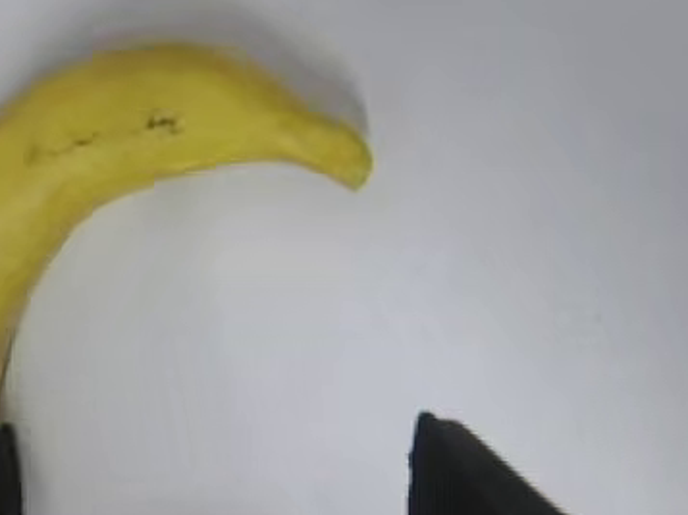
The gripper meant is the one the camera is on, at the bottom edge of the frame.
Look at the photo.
Is my end effector aligned on the banana at [33, 242] inside 20 millimetres? -> no
fingertips to the banana at [33, 242], forward component along the gripper's pointing direction only (mm)? -> 115
